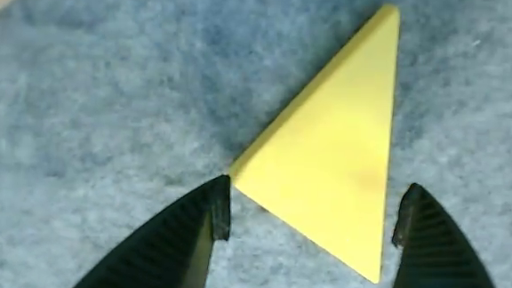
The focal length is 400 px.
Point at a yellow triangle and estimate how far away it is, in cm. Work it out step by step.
Pixel: (315, 146)
Edge pixels: (261, 134), (389, 144)
Apparent size = sqrt((389 - 261)^2 + (144 - 134)^2) = 128 px
Actual size: about 3.9 cm
Distance = focal length * actual size / apparent size = 400 * 3.9 / 128 = 12.2 cm
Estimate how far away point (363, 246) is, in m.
0.141
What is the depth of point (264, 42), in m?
0.116
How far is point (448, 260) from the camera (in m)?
0.089
